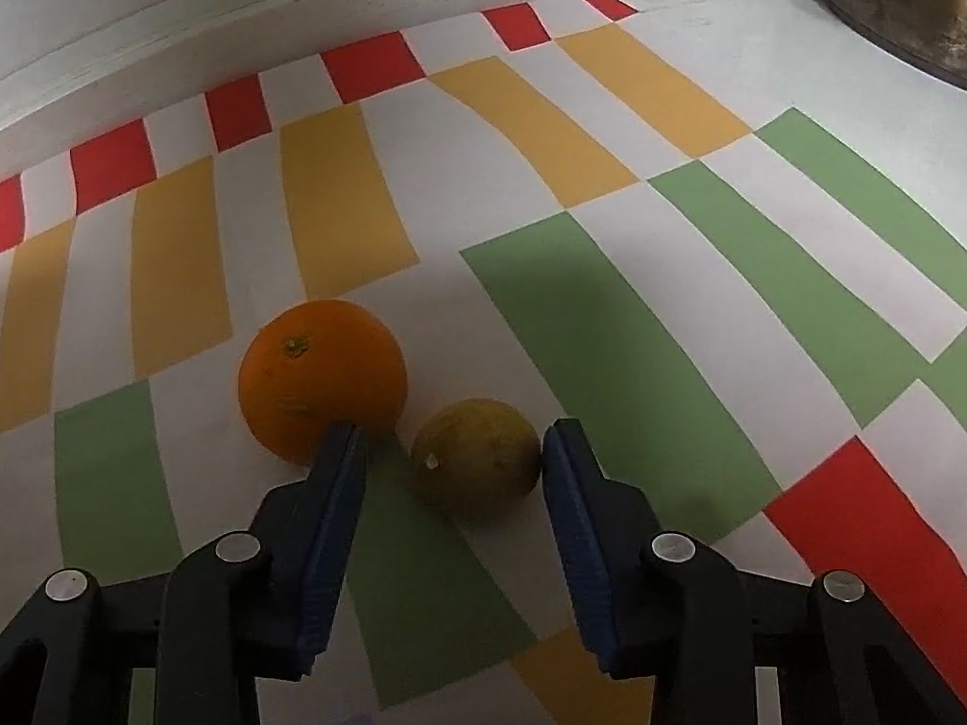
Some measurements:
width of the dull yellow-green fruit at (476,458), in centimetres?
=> 2.9 centimetres
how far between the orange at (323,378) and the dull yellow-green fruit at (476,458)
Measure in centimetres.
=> 3.8 centimetres
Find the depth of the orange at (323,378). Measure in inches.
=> 5.0 inches
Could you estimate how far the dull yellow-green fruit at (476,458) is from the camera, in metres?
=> 0.119 metres
